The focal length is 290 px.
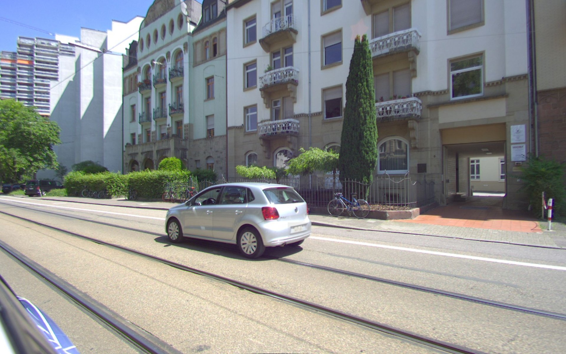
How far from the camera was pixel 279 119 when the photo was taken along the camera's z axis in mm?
21926

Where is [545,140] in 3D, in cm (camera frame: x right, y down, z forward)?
(1143, -146, 1258)

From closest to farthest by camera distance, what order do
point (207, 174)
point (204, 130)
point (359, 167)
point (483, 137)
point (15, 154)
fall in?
point (359, 167) < point (483, 137) < point (207, 174) < point (204, 130) < point (15, 154)

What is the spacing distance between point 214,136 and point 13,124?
3781 cm

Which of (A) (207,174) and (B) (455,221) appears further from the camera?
(A) (207,174)

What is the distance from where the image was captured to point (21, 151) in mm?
40468

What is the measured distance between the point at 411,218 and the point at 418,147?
592cm

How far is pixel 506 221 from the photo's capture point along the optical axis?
1001 cm

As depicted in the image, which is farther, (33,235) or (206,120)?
(206,120)

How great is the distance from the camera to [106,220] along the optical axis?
11761 millimetres

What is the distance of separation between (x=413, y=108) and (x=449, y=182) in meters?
4.47

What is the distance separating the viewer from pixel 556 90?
40.7 feet

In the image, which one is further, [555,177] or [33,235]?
[555,177]

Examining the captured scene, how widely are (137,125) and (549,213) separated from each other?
3711 cm

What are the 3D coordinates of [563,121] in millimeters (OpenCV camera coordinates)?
(11845, -2207, 12219)

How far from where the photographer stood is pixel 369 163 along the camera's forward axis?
1194 cm

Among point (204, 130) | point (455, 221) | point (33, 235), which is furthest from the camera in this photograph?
point (204, 130)

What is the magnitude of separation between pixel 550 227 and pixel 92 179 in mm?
32119

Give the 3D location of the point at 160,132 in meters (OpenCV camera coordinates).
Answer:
(-12.72, -4.51, 31.70)

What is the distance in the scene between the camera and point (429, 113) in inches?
596

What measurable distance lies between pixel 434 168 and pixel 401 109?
3363 mm

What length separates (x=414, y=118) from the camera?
14.7 metres

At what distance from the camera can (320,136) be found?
19557mm
